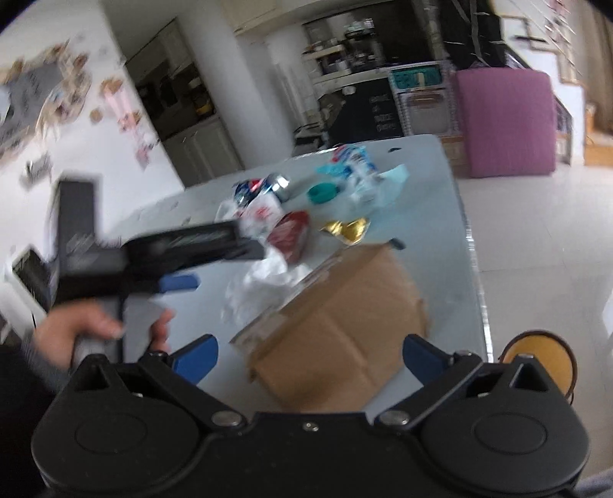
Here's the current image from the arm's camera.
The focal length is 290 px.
(1) From the camera's viewpoint, is the point at (256, 120) closer in than the point at (161, 95)?
Solution: yes
(2) Check if the point at (180, 58) is closer to camera than the point at (522, 251).
Solution: no
(3) Ranking the point at (245, 166) and the point at (434, 113) by distance from the camera, which comes out farther?
Solution: point at (245, 166)
(4) Is the point at (545, 239) less than 2 meters from the camera?
Solution: yes
